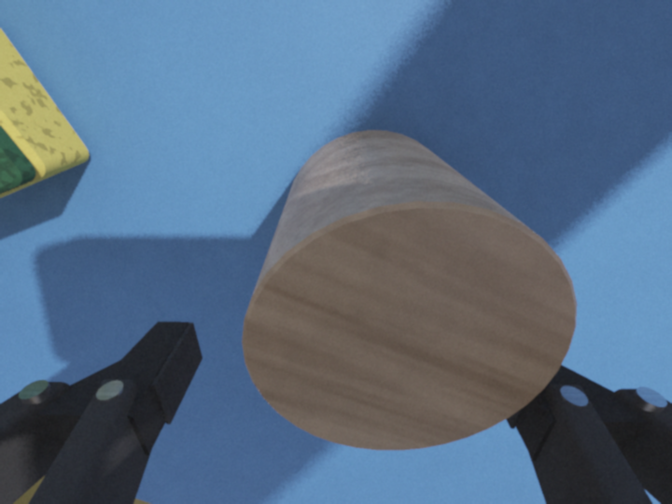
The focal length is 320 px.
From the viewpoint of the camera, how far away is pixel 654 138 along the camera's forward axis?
3.79 inches

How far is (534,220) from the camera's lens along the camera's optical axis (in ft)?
0.357

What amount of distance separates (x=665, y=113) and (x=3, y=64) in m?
0.176

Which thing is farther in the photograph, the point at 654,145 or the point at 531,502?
the point at 531,502

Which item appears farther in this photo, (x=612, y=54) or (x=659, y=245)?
(x=659, y=245)

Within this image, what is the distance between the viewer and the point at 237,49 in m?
0.084

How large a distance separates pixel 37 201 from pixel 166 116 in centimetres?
5.4

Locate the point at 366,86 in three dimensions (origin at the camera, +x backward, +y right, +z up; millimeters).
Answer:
(-89, 8, 46)

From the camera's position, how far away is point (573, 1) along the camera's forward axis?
0.080 m

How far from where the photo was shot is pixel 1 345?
0.439ft

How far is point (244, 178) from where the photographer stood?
10.1 centimetres

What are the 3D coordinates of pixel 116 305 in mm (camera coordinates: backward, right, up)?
(-124, -85, -21)

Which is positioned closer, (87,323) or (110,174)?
(110,174)

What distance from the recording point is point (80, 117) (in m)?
0.092

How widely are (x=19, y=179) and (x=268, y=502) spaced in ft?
0.701

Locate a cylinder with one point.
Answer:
[402, 301]

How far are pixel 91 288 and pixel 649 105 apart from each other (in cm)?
19.1

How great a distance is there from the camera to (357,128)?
9.4cm
